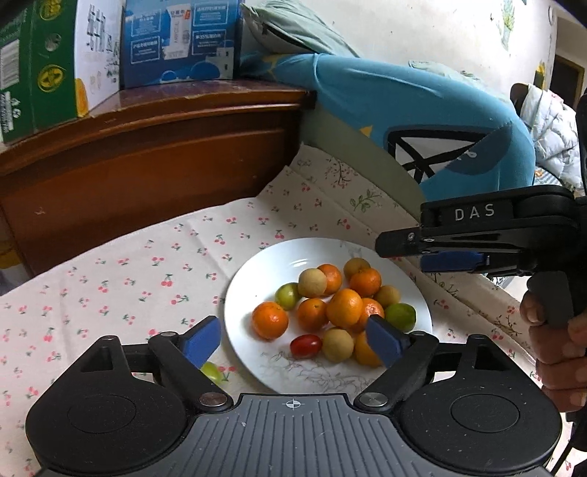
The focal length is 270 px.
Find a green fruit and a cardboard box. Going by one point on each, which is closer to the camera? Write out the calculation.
Green fruit: at (286, 297), depth ≈ 24.6 cm
Cardboard box: at (174, 40), depth ≈ 36.0 cm
Compare the depths: 24.6 < 36.0
Closer to the camera: green fruit
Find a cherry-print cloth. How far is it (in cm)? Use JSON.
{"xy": [161, 277], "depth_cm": 27.0}
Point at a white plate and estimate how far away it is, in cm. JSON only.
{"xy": [280, 264], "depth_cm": 29.7}
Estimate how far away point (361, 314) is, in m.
0.23
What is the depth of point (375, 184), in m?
0.31
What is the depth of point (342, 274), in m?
0.30
